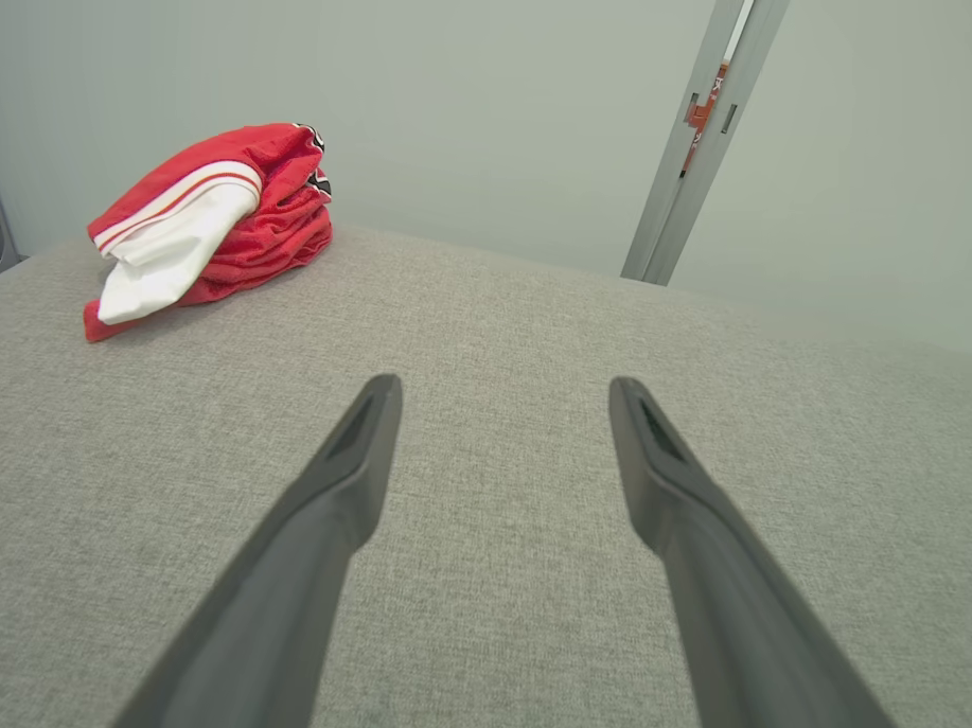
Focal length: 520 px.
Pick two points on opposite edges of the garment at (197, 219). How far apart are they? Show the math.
True size ≈ 9.4 cm
Edges: (175, 155), (224, 297)
Apparent size = √((224 - 175)² + (297 - 155)²) = 150 px
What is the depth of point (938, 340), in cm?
79.4
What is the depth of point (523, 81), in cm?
64.1
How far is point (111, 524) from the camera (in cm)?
18.7
